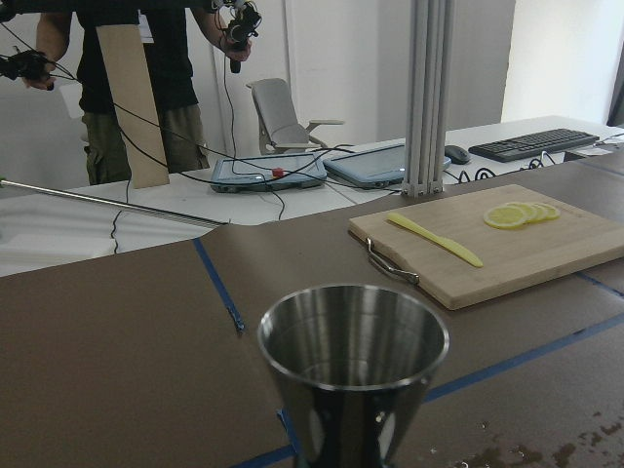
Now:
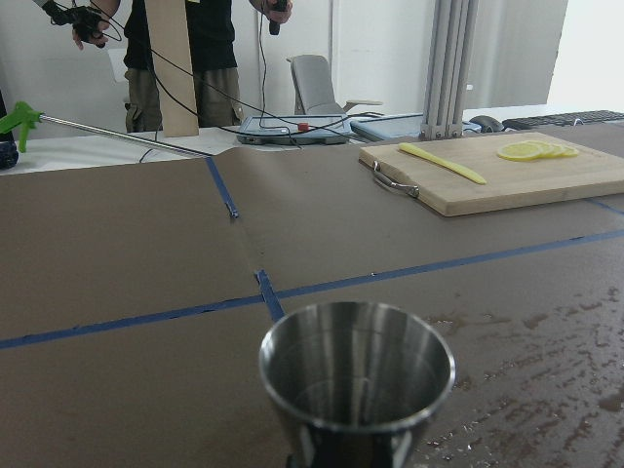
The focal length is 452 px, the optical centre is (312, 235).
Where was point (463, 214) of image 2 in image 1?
[467, 306]
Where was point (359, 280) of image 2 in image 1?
hidden
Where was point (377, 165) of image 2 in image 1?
[371, 243]
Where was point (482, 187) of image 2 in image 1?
[480, 272]
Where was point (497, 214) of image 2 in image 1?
[499, 301]
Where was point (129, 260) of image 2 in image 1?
[141, 407]
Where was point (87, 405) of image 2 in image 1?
out of view
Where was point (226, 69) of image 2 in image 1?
[188, 107]
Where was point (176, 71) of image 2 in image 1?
[143, 124]
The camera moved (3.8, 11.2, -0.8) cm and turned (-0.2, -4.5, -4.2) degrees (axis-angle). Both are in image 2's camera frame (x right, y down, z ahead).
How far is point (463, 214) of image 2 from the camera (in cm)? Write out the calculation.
Match in image 1: (467, 306)
Lens distortion: small
Without the rotation = (467, 306) rotated by (0.2, 4.5, 4.2) degrees = (502, 319)
Disparity in y = 319 - 214 = 105 px
Pixels from centre = 319 - 235 = 84 px
Depth = (focal length * move down - pixels from centre * move ahead) / disparity = (452 * 11.2 - 84 * (-0.8)) / 105 = (5062.4 - (-67.2)) / 105 = 5129.6 / 105 = 48.9 cm
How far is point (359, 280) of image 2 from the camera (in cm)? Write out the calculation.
Match in image 1: hidden, so can't triangulate
Depth: about 37.4 cm
